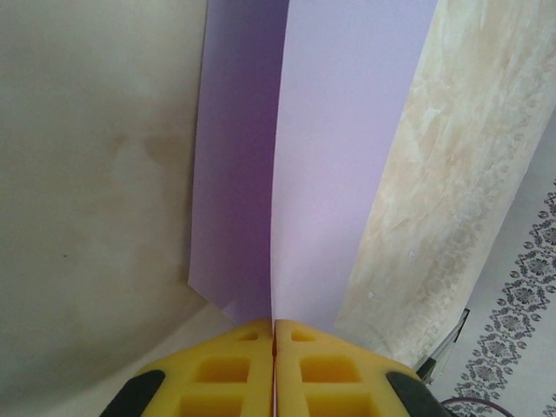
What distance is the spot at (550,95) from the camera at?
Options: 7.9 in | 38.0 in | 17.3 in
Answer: 17.3 in
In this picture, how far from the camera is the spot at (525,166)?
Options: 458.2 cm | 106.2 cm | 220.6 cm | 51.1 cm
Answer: 51.1 cm
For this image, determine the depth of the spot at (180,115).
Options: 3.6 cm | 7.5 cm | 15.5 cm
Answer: 7.5 cm
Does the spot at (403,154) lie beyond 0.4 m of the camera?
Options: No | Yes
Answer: No
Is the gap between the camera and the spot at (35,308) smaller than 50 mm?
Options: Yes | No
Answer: No
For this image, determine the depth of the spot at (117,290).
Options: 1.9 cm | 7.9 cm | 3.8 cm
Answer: 7.9 cm
